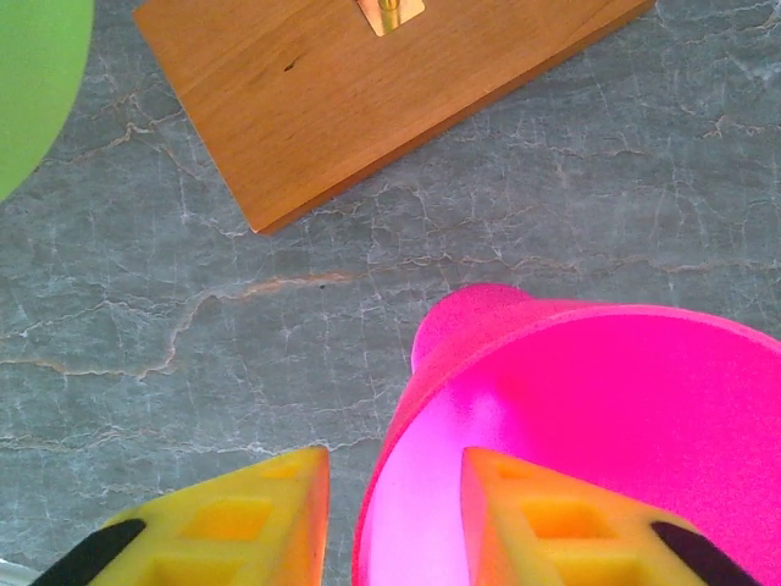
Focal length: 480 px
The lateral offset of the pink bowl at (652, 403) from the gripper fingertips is 6.6 cm to the right.
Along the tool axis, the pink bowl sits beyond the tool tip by 2.8 cm.
